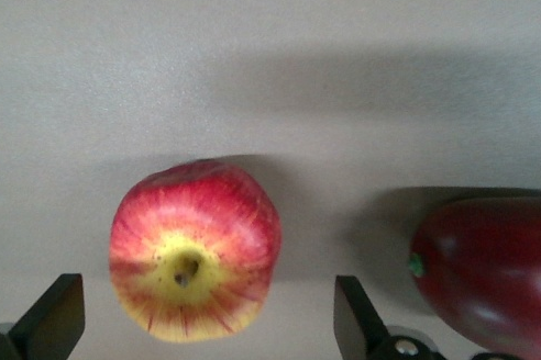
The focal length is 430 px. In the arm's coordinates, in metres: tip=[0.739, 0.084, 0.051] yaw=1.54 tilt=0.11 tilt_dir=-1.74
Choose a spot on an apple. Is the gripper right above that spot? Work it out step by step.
Apple: pixel (192, 248)
Spot straight below the gripper: (208, 298)
Offset right in the picture ≈ -0.004 m
Offset up in the picture ≈ 0.023 m
Picture right, in the arm's axes = (cos(yaw), sin(yaw)) = (cos(1.54), sin(1.54)) = (0.031, 1.000)
Picture up, in the arm's axes = (-sin(yaw), cos(yaw)) = (-1.000, 0.031)
Move = offset right × picture right + offset up × picture up = -0.004 × (0.031, 1.000) + 0.023 × (-1.000, 0.031) = (-0.023, -0.003) m
Goal = tip + move = (0.739, 0.084) + (-0.023, -0.003) = (0.716, 0.081) m
Distance to move = √((-0.023)² + (-0.003)²) = 0.023 m
Lined up (within 0.02 m)? 0.023 ≥ 0.02, so no
